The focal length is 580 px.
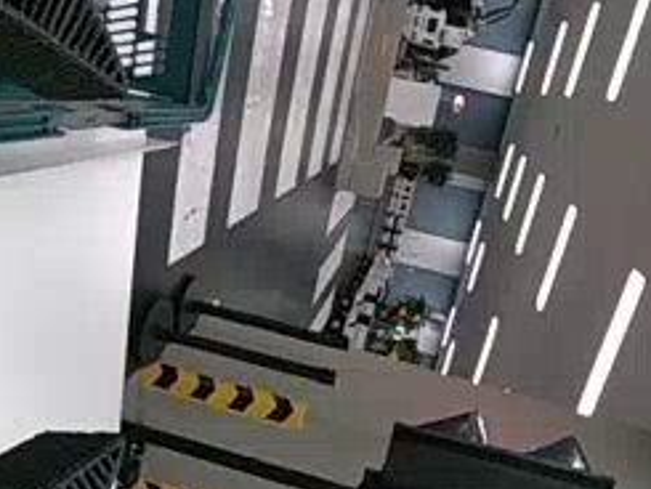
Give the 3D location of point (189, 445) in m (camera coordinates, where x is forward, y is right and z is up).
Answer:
(1.846, -0.436, -0.649)

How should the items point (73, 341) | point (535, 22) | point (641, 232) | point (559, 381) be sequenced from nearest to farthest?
point (73, 341)
point (641, 232)
point (559, 381)
point (535, 22)

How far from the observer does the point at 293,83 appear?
13.216 ft

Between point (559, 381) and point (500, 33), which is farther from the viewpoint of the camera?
point (500, 33)

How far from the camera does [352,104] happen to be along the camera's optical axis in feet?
21.952

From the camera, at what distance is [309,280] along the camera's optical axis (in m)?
6.725

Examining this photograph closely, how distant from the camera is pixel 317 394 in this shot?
9.370ft

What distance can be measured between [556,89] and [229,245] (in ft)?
25.019

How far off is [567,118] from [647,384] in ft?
17.350

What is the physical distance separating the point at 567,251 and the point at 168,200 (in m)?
4.868

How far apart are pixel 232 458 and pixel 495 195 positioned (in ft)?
40.670

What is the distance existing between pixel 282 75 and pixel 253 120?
20.56 inches

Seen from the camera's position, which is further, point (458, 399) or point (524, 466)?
point (458, 399)

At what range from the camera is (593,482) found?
1.735 meters

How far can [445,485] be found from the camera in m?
1.780

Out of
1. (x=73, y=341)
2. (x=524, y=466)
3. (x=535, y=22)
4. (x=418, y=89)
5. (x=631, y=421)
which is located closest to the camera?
(x=73, y=341)

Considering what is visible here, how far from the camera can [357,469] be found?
8.621 ft

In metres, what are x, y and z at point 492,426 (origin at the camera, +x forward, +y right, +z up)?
(2.834, 0.842, -0.917)

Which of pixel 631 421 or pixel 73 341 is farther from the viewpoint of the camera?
pixel 631 421

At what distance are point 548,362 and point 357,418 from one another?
3.604 meters

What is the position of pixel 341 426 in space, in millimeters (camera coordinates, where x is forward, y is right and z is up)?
(2640, 75, -846)

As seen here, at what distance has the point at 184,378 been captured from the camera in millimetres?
2687

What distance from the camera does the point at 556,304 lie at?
5943 mm
